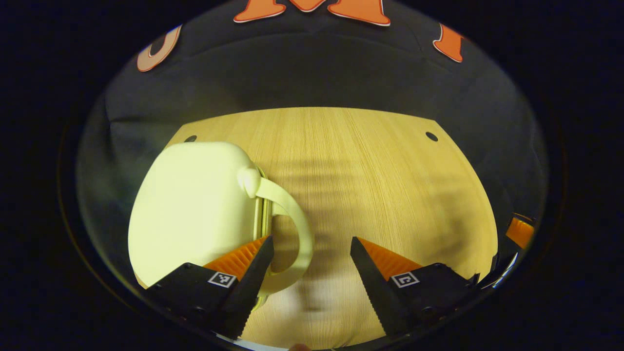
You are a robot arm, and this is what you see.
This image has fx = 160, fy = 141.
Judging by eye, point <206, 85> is 0.288 m from the camera.
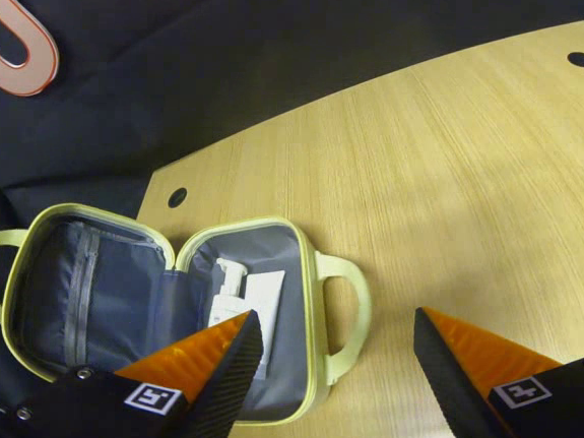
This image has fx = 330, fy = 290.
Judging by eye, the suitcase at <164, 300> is 0.411 m from the camera.
